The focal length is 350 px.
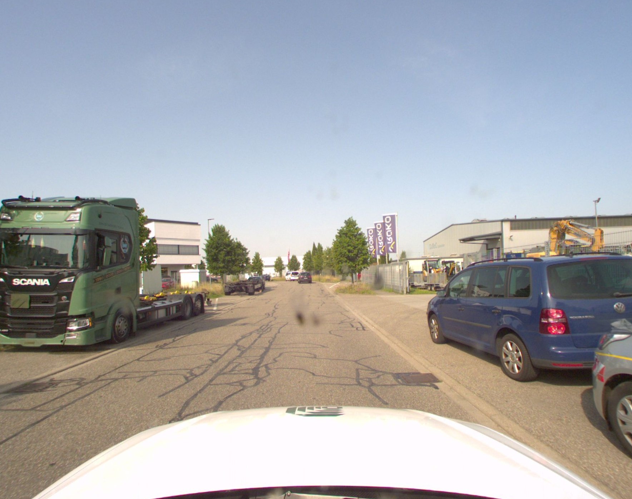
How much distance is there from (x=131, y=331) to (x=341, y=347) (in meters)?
6.03

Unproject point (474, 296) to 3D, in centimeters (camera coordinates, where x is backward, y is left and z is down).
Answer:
(-564, -257, 77)

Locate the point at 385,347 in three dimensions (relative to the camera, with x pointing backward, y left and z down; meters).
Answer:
(-7.39, -1.50, 2.09)

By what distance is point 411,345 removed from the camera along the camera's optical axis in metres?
7.06

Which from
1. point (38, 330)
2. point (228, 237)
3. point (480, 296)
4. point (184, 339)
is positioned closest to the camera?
point (480, 296)

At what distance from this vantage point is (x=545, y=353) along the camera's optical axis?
4.10 meters

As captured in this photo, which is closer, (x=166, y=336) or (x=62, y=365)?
(x=62, y=365)

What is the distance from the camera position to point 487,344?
17.2 feet

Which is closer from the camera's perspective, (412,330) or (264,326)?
(412,330)

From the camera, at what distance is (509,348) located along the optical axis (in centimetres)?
468

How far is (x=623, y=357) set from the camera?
8.70ft

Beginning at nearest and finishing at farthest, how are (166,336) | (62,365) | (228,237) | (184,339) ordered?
(62,365) < (184,339) < (166,336) < (228,237)

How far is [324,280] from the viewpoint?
53692 mm

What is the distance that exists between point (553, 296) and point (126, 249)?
30.5 feet

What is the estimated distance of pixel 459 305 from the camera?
6133 millimetres

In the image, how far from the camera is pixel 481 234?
2179 inches

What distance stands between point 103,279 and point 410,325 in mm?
8021

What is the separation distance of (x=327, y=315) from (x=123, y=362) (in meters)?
7.95

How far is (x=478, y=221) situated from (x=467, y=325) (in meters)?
55.7

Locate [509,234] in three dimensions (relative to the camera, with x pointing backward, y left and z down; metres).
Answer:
(-49.04, -26.98, -1.95)

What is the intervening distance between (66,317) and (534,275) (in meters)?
8.94

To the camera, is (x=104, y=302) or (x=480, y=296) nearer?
(x=480, y=296)

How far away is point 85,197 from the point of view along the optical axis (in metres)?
9.11
